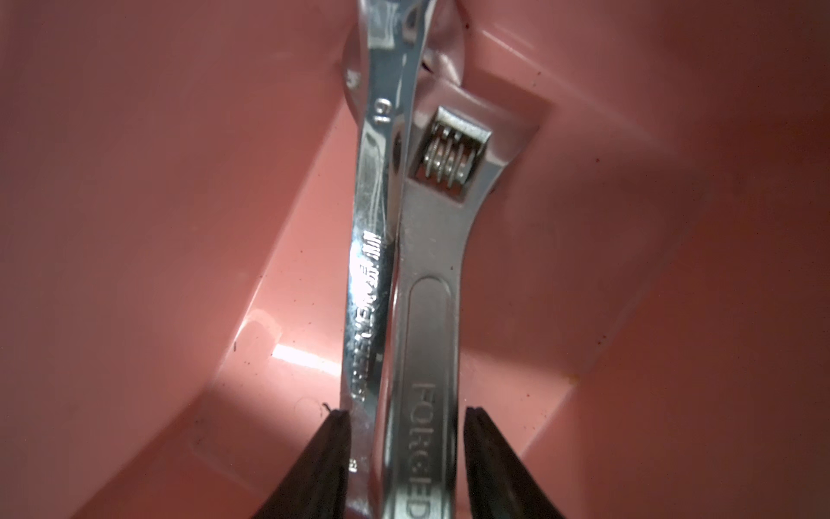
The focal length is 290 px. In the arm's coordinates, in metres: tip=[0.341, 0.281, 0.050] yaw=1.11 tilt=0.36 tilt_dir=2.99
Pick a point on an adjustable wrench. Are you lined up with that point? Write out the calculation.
Adjustable wrench: at (431, 336)
Where the gripper would land: (410, 424)
Error right in the picture ≈ 0.007 m
Error up in the picture ≈ 0.029 m
Picture right, in the arm's axes = (cos(yaw), sin(yaw)) = (cos(1.11), sin(1.11)) = (0.445, 0.896)
Picture up, in the arm's axes = (-sin(yaw), cos(yaw)) = (-0.896, 0.445)
Move = error right × picture right + error up × picture up = 0.007 × (0.445, 0.896) + 0.029 × (-0.896, 0.445) = (-0.023, 0.019) m
Goal = tip + move = (0.341, 0.281) + (-0.023, 0.019) = (0.318, 0.300) m
Distance to move = √((-0.023)² + 0.019²) = 0.030 m
Lined up (within 0.02 m)? 0.030 ≥ 0.02, so no
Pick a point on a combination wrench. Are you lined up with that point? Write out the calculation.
Combination wrench: at (372, 251)
Where the gripper would land: (410, 424)
Error right in the picture ≈ -0.011 m
Error up in the picture ≈ 0.053 m
Picture right, in the arm's axes = (cos(yaw), sin(yaw)) = (cos(1.11), sin(1.11)) = (0.445, 0.896)
Picture up, in the arm's axes = (-sin(yaw), cos(yaw)) = (-0.896, 0.445)
Move = error right × picture right + error up × picture up = -0.011 × (0.445, 0.896) + 0.053 × (-0.896, 0.445) = (-0.052, 0.014) m
Goal = tip + move = (0.341, 0.281) + (-0.052, 0.014) = (0.289, 0.295) m
Distance to move = √((-0.052)² + 0.014²) = 0.054 m
Lined up (within 0.02 m)? 0.054 ≥ 0.02, so no
